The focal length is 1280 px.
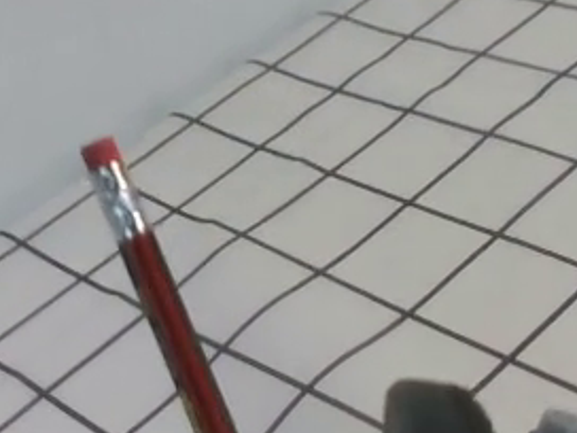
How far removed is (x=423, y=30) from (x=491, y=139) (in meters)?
0.092

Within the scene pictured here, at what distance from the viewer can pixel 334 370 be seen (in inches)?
15.73

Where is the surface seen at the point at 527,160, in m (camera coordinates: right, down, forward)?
(0.085, -0.020, 0.467)

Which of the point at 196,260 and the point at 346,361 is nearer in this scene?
the point at 346,361

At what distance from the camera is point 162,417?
0.399 metres

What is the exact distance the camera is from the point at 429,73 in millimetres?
526

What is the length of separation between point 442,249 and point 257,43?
6.91 inches

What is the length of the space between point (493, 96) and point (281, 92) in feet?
0.296

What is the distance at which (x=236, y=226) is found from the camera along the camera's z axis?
18.56 inches

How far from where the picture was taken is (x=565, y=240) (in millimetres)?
427

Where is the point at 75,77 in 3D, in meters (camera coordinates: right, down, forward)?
(-0.086, -0.056, 0.510)

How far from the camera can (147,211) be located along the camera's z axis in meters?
0.492

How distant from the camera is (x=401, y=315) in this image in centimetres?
41.4

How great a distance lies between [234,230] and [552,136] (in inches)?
4.73

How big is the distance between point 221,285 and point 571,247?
0.384ft

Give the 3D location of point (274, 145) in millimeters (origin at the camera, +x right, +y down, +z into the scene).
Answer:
(-5, -28, 510)

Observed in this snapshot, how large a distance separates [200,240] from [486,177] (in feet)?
0.345

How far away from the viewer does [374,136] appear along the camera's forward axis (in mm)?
499

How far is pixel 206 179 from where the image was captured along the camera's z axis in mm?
500
